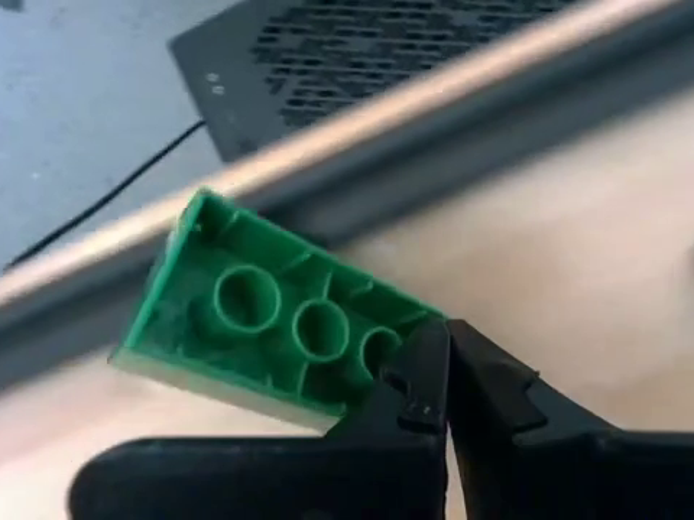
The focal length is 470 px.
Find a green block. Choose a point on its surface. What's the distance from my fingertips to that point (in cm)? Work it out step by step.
Where the fingertips would meet: pixel (443, 346), depth ≈ 11.0 cm
Green block: pixel (269, 321), depth ≈ 9.1 cm
Ahead = object depth - fingertip depth = 9.1 - 11.0 = -1.9 cm
Right of the fingertips ≈ -3.5 cm
Down from the fingertips ≈ -0.8 cm
Distance = √(ahead² + right² + down²) = √((-1.9)² + (-3.5)² + (-0.8)²) = 4.1 cm
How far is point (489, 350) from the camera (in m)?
0.086
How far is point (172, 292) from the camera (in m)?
0.091
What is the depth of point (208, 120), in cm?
41.4
